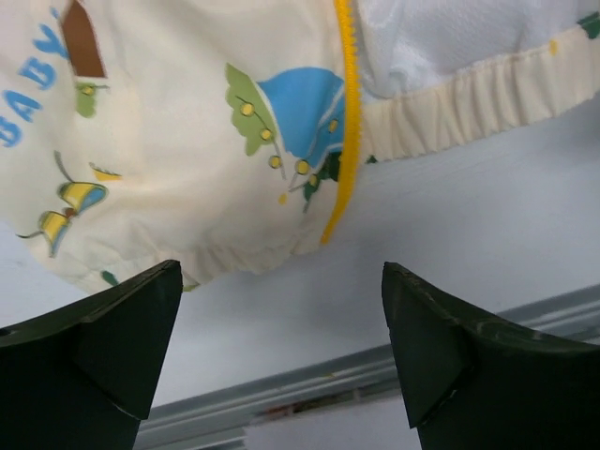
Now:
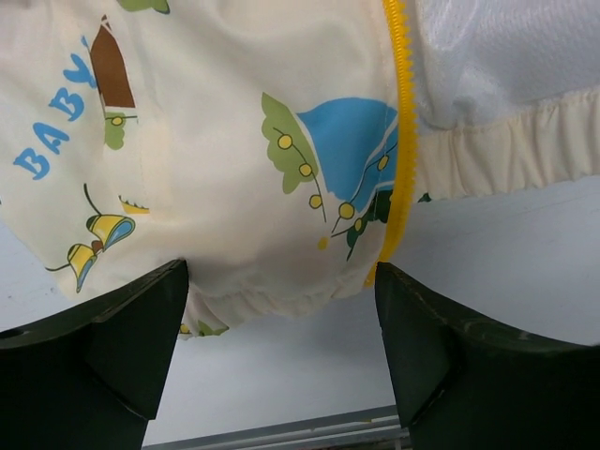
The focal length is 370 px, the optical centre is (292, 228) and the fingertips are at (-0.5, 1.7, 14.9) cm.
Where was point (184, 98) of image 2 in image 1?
[153, 68]
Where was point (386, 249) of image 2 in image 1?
[339, 206]
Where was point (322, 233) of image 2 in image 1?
[281, 190]
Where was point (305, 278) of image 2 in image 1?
[267, 232]
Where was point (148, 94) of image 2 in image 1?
[119, 64]
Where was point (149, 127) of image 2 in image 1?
[119, 95]
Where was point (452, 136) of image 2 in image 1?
[392, 104]
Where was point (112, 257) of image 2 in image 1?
[85, 222]
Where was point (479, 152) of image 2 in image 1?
[412, 116]
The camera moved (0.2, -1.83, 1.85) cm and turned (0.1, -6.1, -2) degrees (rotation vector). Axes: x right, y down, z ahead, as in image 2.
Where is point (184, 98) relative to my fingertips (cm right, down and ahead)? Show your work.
In image 1: (153, 68)
Lens distortion: small
Corrected for the turn = (153, 68) rotated by (-0.1, 6.1, 2) degrees = (202, 70)
Disparity in y = 70 - 98 = -28 px
Pixels from centre = 70 - 228 = -158 px
Depth = (focal length · move down - pixels from centre · move ahead) / disparity = (370 · (-1.83) - (-158) · 1.85) / (-28) = (-677.1 - (-292.3)) / (-28) = -384.8 / (-28) = 13.7 cm
Right of the camera = (x - centre x) · depth / focal length = (184 - 292) · 13.7 / 370 = -4.0 cm
Down from the camera = (y - centre y) · depth / focal length = (98 - 228) · 13.7 / 370 = -4.8 cm
From the fingertips = (right, down, depth) - fingertips = (-4.0, -4.8, 13.7) - (-0.5, 1.7, 14.9) = (-3.5, -6.5, -1.2) cm
Between the fingers? no
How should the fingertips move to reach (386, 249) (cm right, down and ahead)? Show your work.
In image 1: (339, 206)
Lens distortion: small
Corrected for the turn = (339, 206) rotated by (-0.1, 6.1, 2) degrees = (380, 209)
Disparity in y = 209 - 249 = -40 px
Pixels from centre = 209 - 228 = -19 px
Depth = (focal length · move down - pixels from centre · move ahead) / disparity = (370 · (-1.83) - (-19) · 1.85) / (-40) = (-677.1 - (-35.15)) / (-40) = -641.95 / (-40) = 16.0 cm
Right of the camera = (x - centre x) · depth / focal length = (386 - 292) · 16.0 / 370 = 4.1 cm
Down from the camera = (y - centre y) · depth / focal length = (249 - 228) · 16.0 / 370 = 0.9 cm
From the fingertips = (right, down, depth) - fingertips = (4.1, 0.9, 16.0) - (-0.5, 1.7, 14.9) = (4.6, -0.8, 1.1) cm
Between the fingers? maybe
